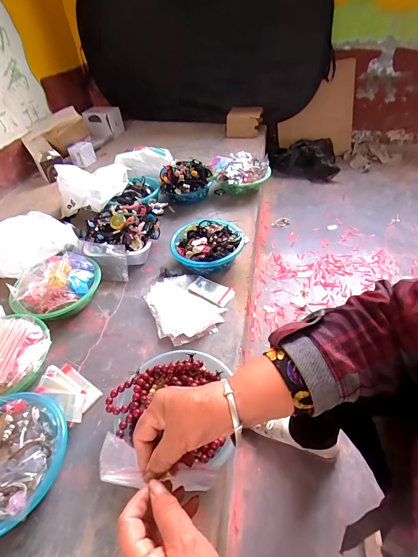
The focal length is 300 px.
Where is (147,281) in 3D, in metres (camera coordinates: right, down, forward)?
(-0.188, 0.010, 0.908)

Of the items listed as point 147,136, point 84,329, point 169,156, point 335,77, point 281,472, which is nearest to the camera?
point 281,472

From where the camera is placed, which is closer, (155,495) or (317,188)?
(155,495)

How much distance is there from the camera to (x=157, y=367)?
1.967ft

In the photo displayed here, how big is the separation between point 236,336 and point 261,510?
37.7cm

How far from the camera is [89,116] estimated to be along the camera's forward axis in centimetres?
193.3

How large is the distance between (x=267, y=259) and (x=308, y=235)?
26.6 centimetres

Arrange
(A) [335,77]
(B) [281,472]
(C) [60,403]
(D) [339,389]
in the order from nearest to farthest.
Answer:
(D) [339,389]
(C) [60,403]
(B) [281,472]
(A) [335,77]

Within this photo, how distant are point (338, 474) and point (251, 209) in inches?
34.78

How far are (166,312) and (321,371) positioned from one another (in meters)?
0.544

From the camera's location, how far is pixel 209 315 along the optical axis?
0.787m

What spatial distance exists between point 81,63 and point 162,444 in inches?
108.49

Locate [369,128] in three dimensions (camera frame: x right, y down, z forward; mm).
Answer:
(1047, -981, 1924)

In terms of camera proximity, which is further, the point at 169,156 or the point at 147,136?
the point at 147,136

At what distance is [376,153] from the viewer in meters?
1.942

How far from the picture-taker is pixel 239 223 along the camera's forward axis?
1.124m

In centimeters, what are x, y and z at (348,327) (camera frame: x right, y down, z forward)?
(14.8, 5.2, 31.3)

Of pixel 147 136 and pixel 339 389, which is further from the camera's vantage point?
pixel 147 136

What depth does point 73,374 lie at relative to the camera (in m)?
0.679

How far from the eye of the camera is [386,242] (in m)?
1.255

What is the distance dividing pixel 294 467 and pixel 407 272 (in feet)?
2.695

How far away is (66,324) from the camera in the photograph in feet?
2.644

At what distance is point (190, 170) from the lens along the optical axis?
3.806 ft
